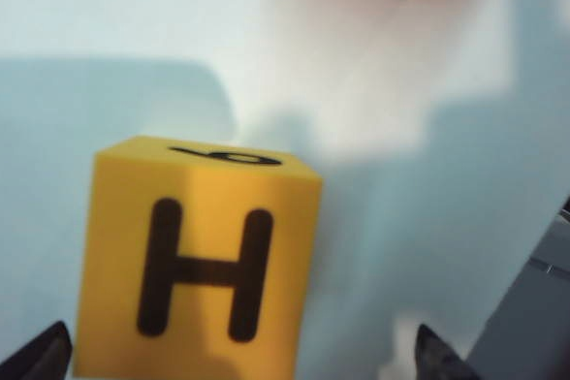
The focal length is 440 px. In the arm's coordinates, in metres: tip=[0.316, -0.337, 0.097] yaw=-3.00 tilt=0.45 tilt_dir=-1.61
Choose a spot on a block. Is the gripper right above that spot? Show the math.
Block: at (201, 228)
Going straight down, the gripper lands at: (241, 321)
Gap right in the image ~ -0.009 m
Gap up in the image ~ 0.022 m
Image right, in the arm's axes = (cos(yaw), sin(yaw)) = (cos(-3.00), sin(-3.00)) = (-0.990, -0.141)
Image up, in the arm's axes = (-sin(yaw), cos(yaw)) = (0.141, -0.990)
Move = gap right * image right + gap up * image up = -0.009 * (-0.990, -0.141) + 0.022 * (0.141, -0.990) = (0.012, -0.021) m
New position = tip + move = (0.316, -0.337) + (0.012, -0.021) = (0.328, -0.358) m
Distance to move = sqrt(0.012**2 + (-0.021)**2) = 0.024 m
Lined up (within 0.02 m)? 0.024 >= 0.02, so no
